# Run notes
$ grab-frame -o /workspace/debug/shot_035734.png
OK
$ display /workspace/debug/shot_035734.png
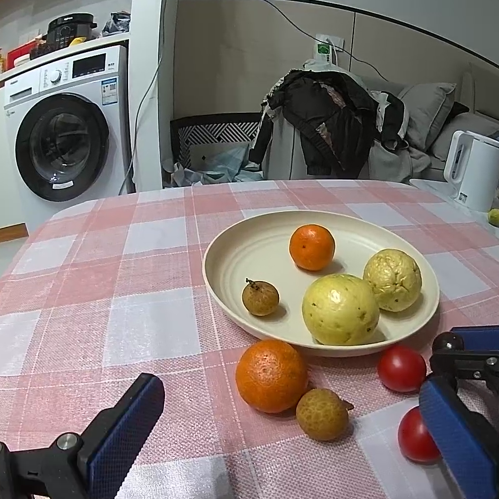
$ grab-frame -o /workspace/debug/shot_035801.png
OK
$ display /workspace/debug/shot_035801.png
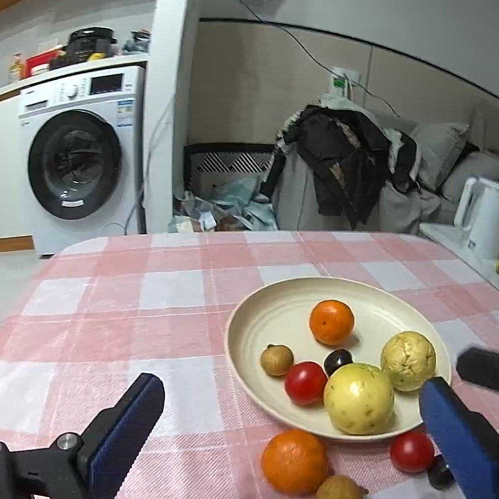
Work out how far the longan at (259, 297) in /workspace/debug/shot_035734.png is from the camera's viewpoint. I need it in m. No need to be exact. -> 0.22 meters
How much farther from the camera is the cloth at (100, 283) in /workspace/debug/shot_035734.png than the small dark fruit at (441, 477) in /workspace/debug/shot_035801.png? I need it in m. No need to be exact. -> 0.09 meters
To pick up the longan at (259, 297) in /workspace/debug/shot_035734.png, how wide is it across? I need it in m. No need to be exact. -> 0.03 meters
